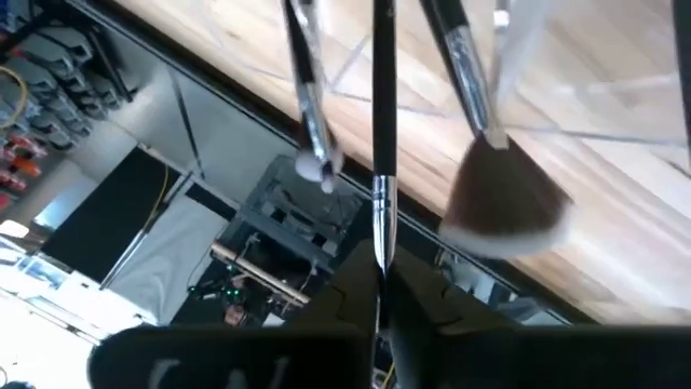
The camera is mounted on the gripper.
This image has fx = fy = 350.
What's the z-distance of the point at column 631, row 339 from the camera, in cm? 3.5 centimeters
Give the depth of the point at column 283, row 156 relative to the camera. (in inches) 104.2 inches
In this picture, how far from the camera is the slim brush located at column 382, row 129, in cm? 9.3 centimeters
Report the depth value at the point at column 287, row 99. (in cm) 32.9 centimeters
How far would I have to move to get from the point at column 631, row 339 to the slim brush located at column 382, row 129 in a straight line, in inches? 2.7 inches
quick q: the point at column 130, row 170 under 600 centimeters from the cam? Yes
